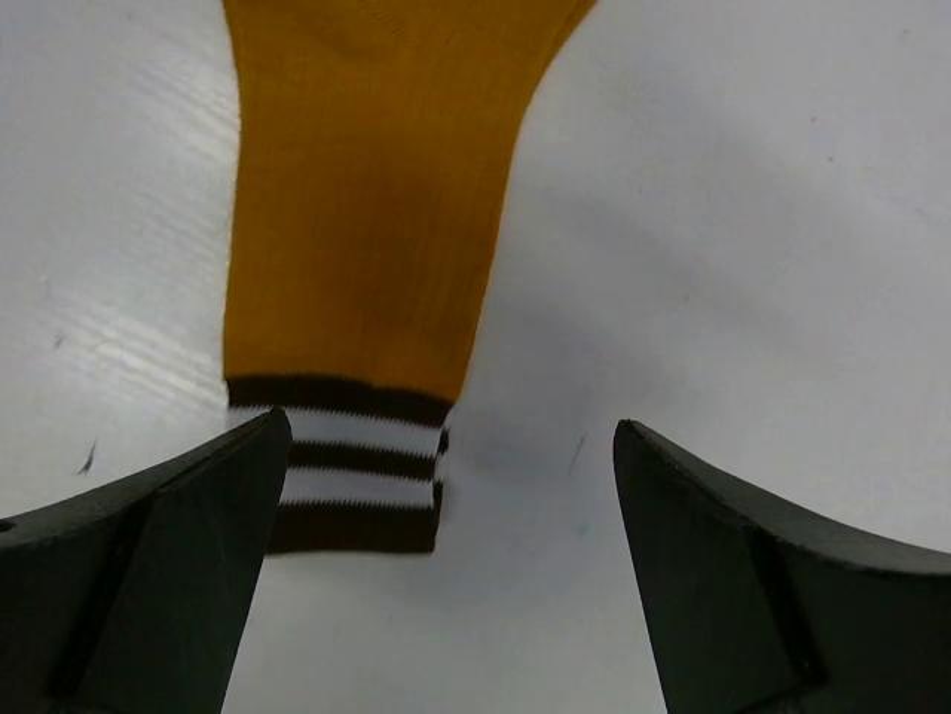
How far left or right should I steer the arm to line up with the mustard sock at pixel (373, 195)?
2.5cm left
Forward distance along the gripper's axis, fingertips to the mustard sock at pixel (373, 195)?
about 6.8cm
